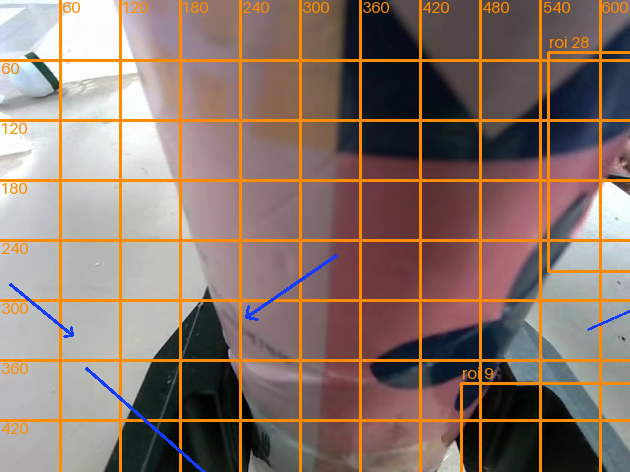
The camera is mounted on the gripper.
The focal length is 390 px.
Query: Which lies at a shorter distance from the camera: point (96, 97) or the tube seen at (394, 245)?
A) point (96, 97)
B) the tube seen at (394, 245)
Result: B
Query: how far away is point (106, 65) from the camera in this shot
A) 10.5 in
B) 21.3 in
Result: A
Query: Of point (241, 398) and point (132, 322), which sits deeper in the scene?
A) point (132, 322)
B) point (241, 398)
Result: A
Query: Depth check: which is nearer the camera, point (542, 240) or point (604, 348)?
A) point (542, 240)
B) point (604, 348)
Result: A
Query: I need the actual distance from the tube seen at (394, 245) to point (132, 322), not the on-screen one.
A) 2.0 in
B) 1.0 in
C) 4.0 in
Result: C
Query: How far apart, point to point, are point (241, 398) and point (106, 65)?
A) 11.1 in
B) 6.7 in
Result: A
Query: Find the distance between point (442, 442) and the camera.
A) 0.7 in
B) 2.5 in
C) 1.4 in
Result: B
